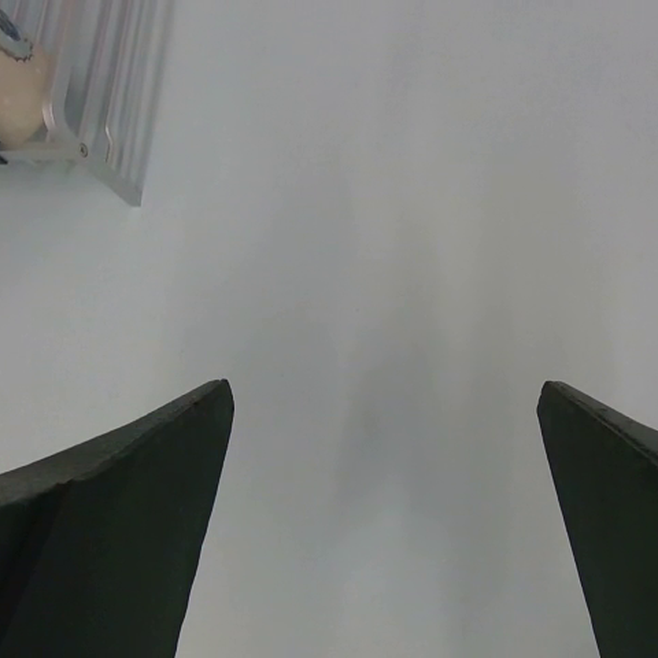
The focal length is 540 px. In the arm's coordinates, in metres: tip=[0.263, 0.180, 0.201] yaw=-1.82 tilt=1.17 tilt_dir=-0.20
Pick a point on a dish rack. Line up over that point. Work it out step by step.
Dish rack: at (103, 44)
Spot straight below the gripper: (424, 443)
Error right in the picture ≈ -0.243 m
Error up in the picture ≈ 0.307 m
Picture right, in the arm's axes = (cos(yaw), sin(yaw)) = (cos(-1.82), sin(-1.82)) = (-0.247, -0.969)
Picture up, in the arm's axes = (-sin(yaw), cos(yaw)) = (0.969, -0.247)
Move = error right × picture right + error up × picture up = -0.243 × (-0.247, -0.969) + 0.307 × (0.969, -0.247) = (0.358, 0.160) m
Target = tip + move = (0.263, 0.180) + (0.358, 0.160) = (0.621, 0.340) m
Length of the move = √(0.358² + 0.160²) = 0.392 m
Lined up before moving (within 0.02 m)? 0.392 ≥ 0.02, so no
